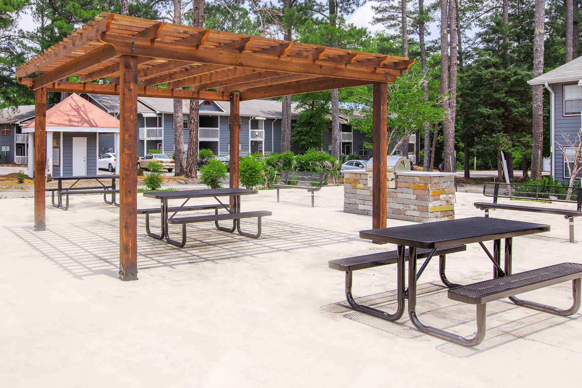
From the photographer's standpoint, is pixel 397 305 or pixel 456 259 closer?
pixel 397 305

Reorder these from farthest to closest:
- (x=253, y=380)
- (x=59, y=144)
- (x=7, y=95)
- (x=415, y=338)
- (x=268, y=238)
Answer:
(x=7, y=95), (x=59, y=144), (x=268, y=238), (x=415, y=338), (x=253, y=380)

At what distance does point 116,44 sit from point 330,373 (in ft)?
14.3

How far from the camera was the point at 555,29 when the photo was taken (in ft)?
109

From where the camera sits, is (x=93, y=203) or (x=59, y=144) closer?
(x=93, y=203)

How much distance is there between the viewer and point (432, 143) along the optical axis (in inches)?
1647

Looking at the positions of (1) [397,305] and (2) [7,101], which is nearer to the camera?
(1) [397,305]

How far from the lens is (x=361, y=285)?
20.1 feet

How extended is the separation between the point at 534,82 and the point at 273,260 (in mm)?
18972

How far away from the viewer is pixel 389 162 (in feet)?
36.5

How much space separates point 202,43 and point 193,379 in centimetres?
437

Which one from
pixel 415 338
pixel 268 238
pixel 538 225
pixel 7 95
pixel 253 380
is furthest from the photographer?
pixel 7 95

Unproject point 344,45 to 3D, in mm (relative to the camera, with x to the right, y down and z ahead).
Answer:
(3033, -8368, 29688)

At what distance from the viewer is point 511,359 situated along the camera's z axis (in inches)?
155

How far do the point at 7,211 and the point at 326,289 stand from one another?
32.8 feet

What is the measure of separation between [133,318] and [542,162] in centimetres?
2759

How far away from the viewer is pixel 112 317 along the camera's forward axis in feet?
16.0

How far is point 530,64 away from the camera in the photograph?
33.8 m

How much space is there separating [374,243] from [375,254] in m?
3.27

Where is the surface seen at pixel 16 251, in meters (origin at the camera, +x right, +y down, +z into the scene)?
(-4.13, 0.87, 7.90)

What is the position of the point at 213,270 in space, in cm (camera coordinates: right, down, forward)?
(-99, 99, 678)

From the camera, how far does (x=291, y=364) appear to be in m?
3.83

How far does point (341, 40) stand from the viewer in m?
28.4
